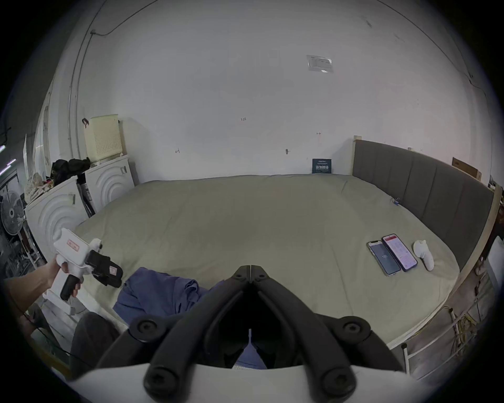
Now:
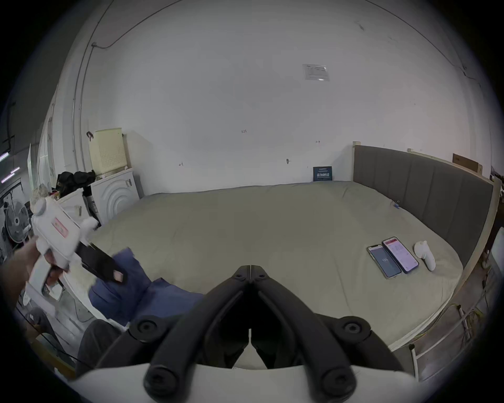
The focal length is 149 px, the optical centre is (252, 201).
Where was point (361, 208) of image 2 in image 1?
[360, 203]
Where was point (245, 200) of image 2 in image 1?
[243, 190]
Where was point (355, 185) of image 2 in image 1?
[354, 179]
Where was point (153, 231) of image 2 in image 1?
[148, 219]
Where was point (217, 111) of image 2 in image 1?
[216, 98]
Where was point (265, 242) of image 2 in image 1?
[263, 234]
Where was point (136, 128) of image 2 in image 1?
[133, 115]
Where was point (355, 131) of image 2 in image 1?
[357, 125]
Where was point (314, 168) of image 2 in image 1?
[313, 160]
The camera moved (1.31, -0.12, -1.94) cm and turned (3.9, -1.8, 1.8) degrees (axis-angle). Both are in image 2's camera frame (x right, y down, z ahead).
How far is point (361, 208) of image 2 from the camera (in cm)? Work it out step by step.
In image 1: (360, 203)
Lens distortion: too large to triangulate
Depth ≈ 61.6 cm
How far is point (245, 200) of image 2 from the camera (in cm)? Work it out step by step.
In image 1: (243, 190)
Lens distortion: small
With the camera's turn undone = (243, 190) rotated by (-3.9, 1.8, -1.8) degrees = (248, 200)
Shift in x = 248 − 245 = 3 px, too small to triangulate
Depth ≈ 92.5 cm
